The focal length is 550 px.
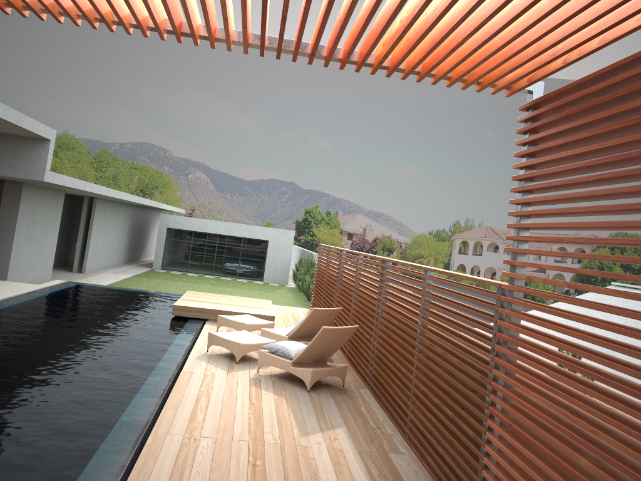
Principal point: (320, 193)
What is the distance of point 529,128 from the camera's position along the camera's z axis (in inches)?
151

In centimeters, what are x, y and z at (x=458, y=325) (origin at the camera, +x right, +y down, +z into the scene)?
(116, 111, 465)

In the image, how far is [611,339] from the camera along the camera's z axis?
2.84 m

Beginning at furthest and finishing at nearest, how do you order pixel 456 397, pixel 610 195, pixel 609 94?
pixel 456 397
pixel 609 94
pixel 610 195

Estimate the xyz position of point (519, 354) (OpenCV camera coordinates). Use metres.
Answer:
(1.29, 1.04, 3.58)

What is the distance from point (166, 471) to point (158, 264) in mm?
24387

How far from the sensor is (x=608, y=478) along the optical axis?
101 inches

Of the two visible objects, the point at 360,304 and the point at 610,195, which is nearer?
the point at 610,195

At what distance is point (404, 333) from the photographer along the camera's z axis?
6120 millimetres

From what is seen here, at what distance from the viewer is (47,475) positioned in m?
3.90

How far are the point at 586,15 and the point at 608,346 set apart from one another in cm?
161

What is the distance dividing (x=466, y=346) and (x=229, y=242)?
2454 cm

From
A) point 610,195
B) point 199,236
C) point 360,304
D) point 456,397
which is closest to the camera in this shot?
point 610,195

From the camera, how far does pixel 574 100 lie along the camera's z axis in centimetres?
333

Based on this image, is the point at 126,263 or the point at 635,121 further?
the point at 126,263

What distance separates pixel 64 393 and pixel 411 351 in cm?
358

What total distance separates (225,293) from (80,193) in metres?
6.33

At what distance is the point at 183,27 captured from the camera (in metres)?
3.65

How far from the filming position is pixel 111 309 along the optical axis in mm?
10778

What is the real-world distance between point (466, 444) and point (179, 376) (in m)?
3.87

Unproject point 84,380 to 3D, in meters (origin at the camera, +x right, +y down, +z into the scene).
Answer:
(-2.63, 2.07, 6.15)

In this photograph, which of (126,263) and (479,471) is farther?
(126,263)

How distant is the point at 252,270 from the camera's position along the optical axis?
1111 inches
